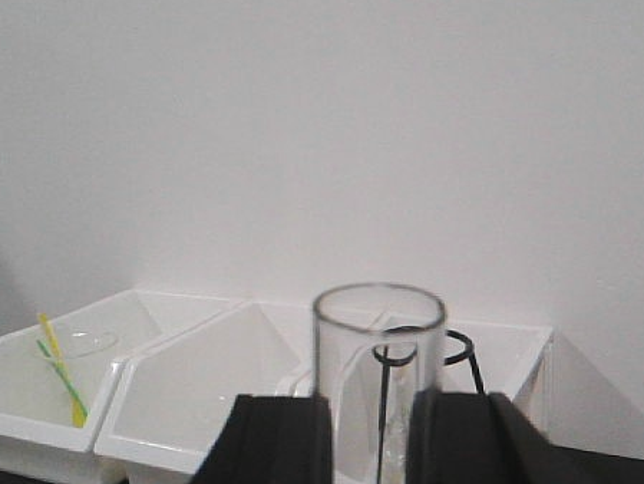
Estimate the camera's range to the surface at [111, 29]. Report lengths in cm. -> 78.3 centimeters
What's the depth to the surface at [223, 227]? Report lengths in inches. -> 30.2 inches
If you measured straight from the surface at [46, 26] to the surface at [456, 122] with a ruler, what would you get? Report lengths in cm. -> 48.5 centimeters
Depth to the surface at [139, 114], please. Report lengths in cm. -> 78.7 centimeters
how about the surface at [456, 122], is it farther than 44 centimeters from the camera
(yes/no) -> yes
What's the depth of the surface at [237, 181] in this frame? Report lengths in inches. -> 29.4 inches
